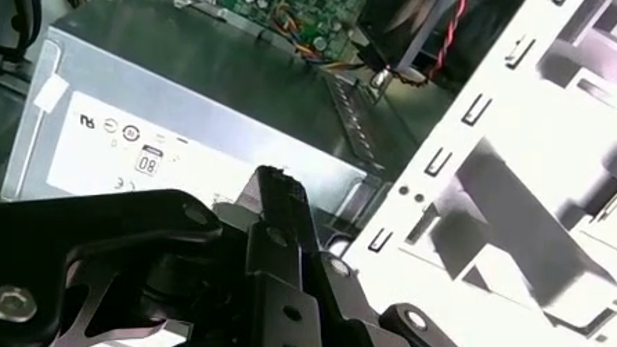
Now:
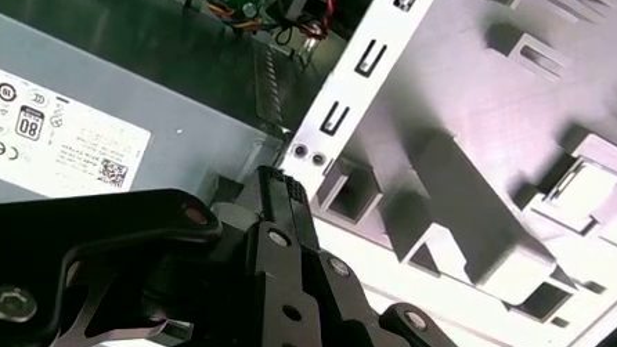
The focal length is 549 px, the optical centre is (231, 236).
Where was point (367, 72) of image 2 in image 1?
[471, 122]
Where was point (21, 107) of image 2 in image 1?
[143, 146]
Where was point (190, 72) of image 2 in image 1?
[288, 112]
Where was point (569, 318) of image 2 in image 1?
[609, 334]
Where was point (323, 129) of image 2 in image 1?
[426, 171]
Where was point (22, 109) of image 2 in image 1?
[144, 148]
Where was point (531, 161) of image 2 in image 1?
[583, 186]
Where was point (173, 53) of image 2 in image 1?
[269, 92]
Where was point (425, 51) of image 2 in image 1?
hidden
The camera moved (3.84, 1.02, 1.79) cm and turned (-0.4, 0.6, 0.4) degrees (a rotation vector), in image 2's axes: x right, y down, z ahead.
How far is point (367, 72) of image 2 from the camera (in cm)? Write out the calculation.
In image 1: (471, 122)
Lens distortion: small
Without the rotation = (471, 122) rotated by (0.4, -0.6, -0.4) degrees = (464, 117)
Disparity in x = 464 − 367 = 97 px
Pixels from centre = 464 − 231 = 233 px
Depth = (focal length × move right − pixels from centre × move ahead) / disparity = (549 × 3.84 − 233 × 1.79) / 97 = (2108.16 − 417.07) / 97 = 1691.09 / 97 = 17.4 cm
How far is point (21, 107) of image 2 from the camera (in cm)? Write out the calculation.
In image 1: (143, 146)
Lens distortion: small
Without the rotation = (143, 146) rotated by (0.4, -0.6, -0.4) degrees = (136, 143)
Disparity in x = 136 − 21 = 115 px
Pixels from centre = 136 − 231 = -95 px
Depth = (focal length × move right − pixels from centre × move ahead) / disparity = (549 × 3.84 − (-95) × 1.79) / 115 = (2108.16 − (-170.05)) / 115 = 2278.21 / 115 = 19.8 cm
